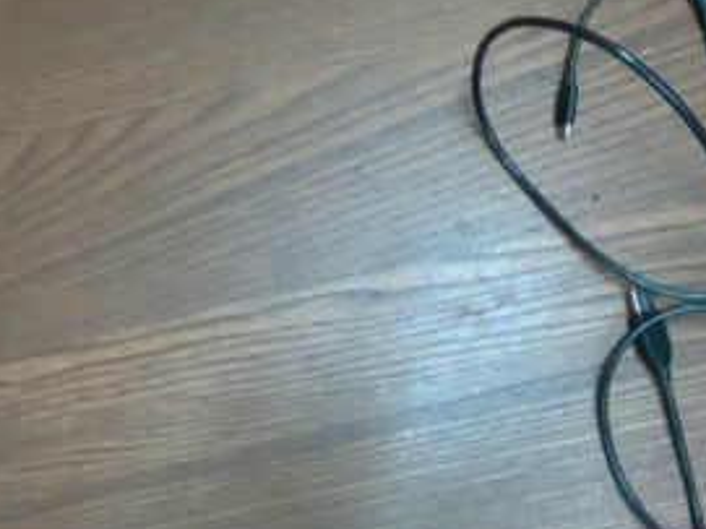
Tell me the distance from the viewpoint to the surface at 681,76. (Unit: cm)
47.1 cm

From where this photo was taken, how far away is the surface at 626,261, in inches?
17.8 in

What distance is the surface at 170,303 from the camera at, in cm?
45.5 cm

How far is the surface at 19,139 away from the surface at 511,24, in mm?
288 mm

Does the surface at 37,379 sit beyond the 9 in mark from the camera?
Yes

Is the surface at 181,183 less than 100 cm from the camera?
Yes

